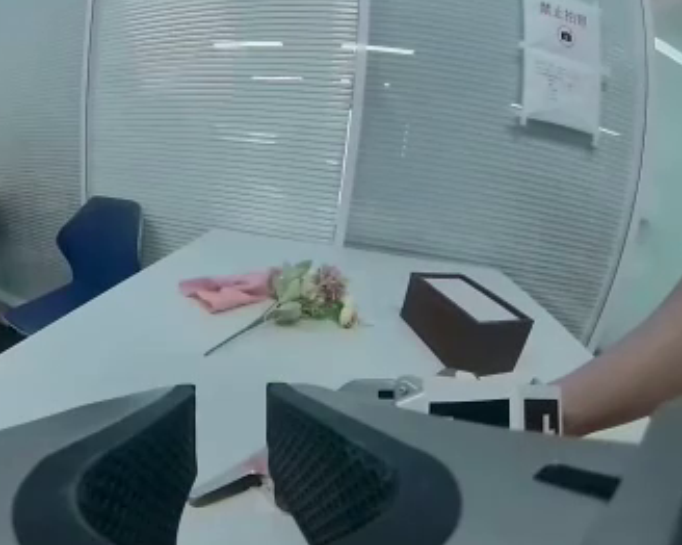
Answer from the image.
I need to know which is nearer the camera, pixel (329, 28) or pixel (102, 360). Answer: Pixel (102, 360), by the look of it.
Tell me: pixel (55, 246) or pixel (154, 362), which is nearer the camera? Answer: Closer: pixel (154, 362)
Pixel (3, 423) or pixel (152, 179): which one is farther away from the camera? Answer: Pixel (152, 179) is further away.
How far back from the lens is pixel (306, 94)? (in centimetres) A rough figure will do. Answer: About 94 cm from the camera.
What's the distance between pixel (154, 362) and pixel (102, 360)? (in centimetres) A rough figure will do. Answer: 7 cm or so.
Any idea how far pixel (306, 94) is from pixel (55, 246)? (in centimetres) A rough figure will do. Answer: roughly 141 cm
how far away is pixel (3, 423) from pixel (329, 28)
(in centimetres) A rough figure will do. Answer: approx 123 cm
